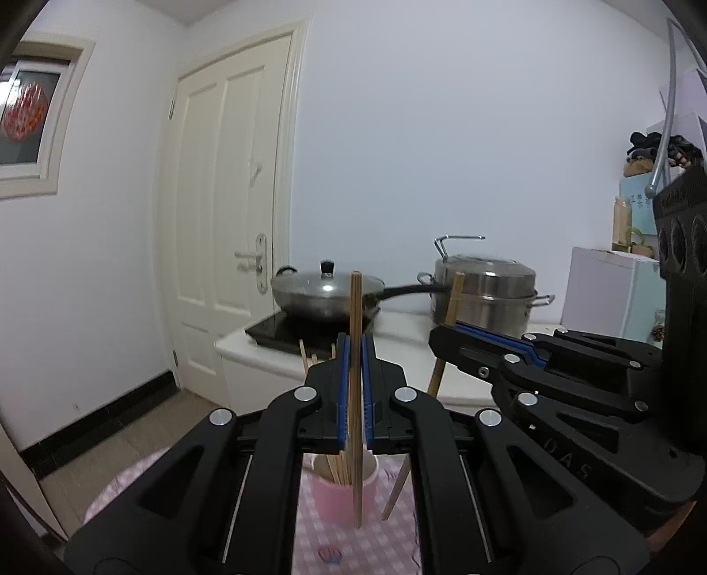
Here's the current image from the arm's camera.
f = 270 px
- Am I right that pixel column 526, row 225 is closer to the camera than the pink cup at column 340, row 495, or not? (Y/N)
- N
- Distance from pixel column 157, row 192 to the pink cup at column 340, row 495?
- 168.6 cm
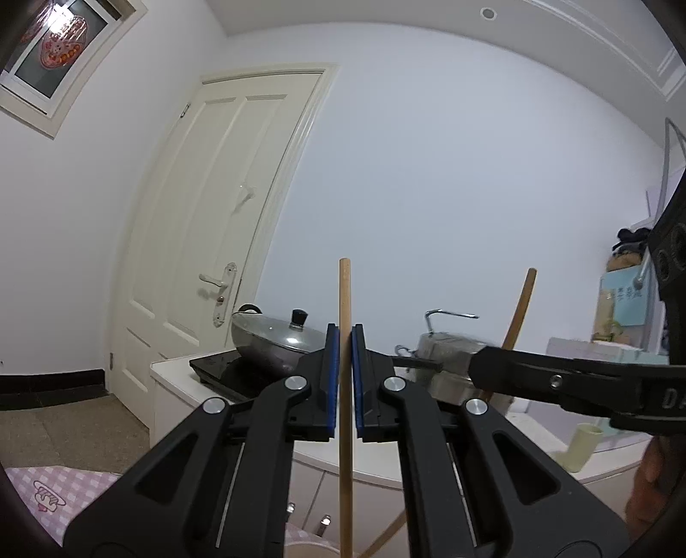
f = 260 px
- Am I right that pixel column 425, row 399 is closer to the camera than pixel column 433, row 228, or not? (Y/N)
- Y
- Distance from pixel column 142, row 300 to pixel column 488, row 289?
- 149.4 cm
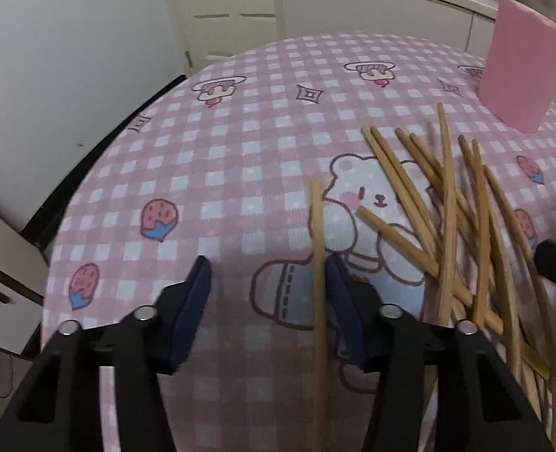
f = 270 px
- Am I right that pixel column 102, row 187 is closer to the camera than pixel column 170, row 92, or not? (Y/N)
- Y
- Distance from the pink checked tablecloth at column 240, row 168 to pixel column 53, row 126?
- 135.0 cm
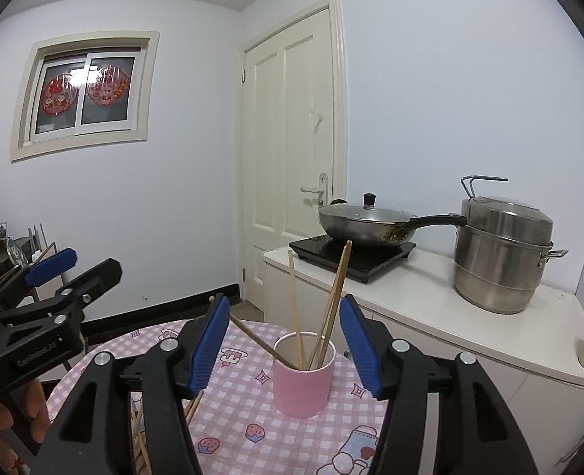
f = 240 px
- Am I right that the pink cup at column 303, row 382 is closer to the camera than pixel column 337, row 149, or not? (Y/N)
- Y
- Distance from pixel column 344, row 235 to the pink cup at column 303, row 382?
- 46.1 cm
